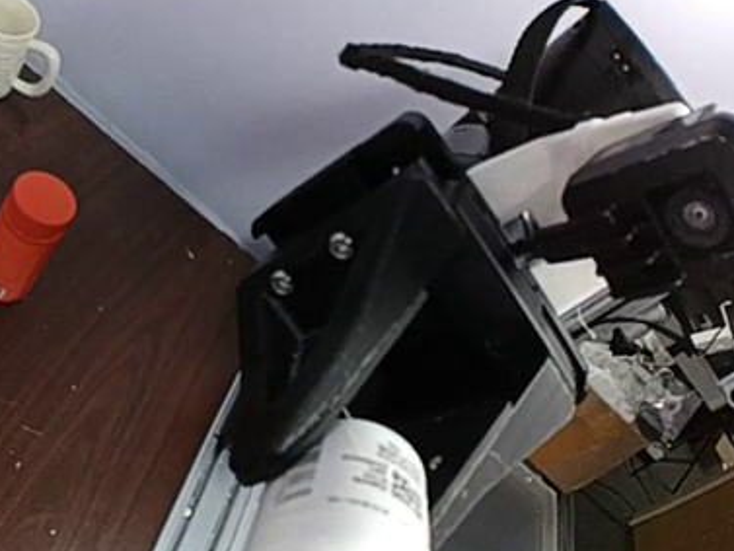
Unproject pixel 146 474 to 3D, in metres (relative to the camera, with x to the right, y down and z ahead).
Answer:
(-0.176, 0.160, 0.491)

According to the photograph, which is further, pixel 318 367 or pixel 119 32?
pixel 119 32

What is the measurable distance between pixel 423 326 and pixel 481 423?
4.0 centimetres

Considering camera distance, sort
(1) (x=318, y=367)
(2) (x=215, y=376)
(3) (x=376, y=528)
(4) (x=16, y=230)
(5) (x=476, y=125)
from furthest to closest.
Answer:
(2) (x=215, y=376) → (4) (x=16, y=230) → (5) (x=476, y=125) → (1) (x=318, y=367) → (3) (x=376, y=528)

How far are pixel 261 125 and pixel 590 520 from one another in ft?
8.308

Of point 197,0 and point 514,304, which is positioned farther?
point 197,0

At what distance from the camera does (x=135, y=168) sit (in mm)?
693

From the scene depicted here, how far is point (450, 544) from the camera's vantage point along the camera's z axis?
27.59 inches

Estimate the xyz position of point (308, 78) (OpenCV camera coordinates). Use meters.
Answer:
(-0.061, -0.214, 0.690)

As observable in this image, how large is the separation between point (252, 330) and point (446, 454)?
5.7cm

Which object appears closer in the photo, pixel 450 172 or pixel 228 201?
pixel 450 172

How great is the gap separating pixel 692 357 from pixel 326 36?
0.582 meters

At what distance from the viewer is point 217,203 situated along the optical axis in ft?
2.590

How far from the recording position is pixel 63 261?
1.801 ft

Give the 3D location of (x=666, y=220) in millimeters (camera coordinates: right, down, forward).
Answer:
(68, -13, 138)

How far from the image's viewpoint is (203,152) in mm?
755

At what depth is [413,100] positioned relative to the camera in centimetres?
68.5

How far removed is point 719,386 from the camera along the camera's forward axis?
2.542 feet

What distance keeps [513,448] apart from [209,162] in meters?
0.671

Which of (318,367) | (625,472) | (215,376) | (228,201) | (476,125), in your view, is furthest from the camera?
(625,472)

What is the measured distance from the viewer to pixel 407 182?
0.155m

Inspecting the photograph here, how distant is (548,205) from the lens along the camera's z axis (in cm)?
17.6

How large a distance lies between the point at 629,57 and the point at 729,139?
100 millimetres
